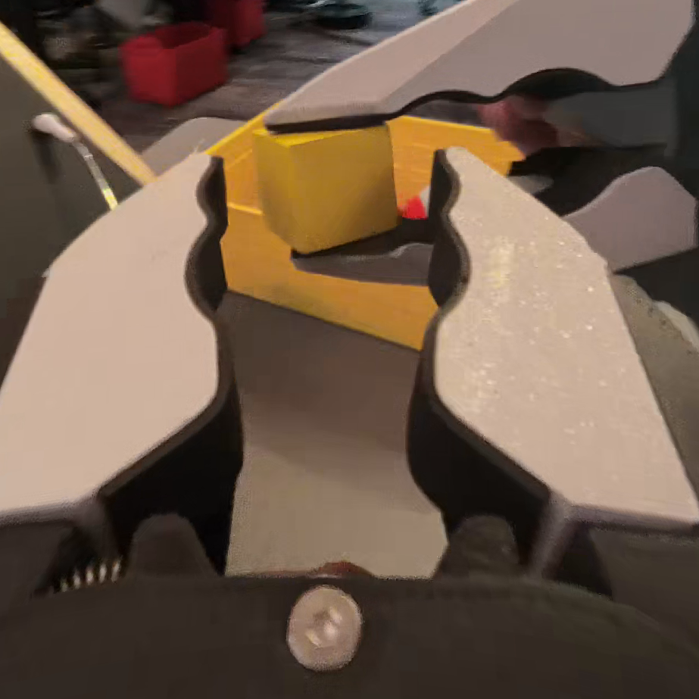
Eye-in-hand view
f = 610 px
Q1. depth check: the yellow bin seen at (326, 297) beyond the spot at (207, 101)?
(a) No
(b) Yes
A1. (a)

Q2. So how far is the yellow bin seen at (326, 297) from the spot at (207, 101)?
(a) 18.484 m
(b) 2.565 m
(c) 4.955 m
(d) 9.570 m
A2. (b)

Q3. please estimate depth for the spot at (527, 140)
(a) 0.700 m
(b) 0.381 m
(c) 0.207 m
(d) 1.285 m
A3. (c)

Q4. In this picture, how far from the camera is the red bin seen at (172, 60)?
(a) 2.429 m
(b) 4.150 m
A4. (a)

Q5. From the camera's point of view, which is nearer: the spot at (100, 245) or the small yellow cube seen at (326, 194)?
(a) the small yellow cube seen at (326, 194)
(b) the spot at (100, 245)
A5. (b)

Q6. Roughly how far is the red bin seen at (172, 60) from the small yellow cube seen at (326, 194) in the actual scene?
(a) 5.534 m
(b) 2.733 m
A6. (b)

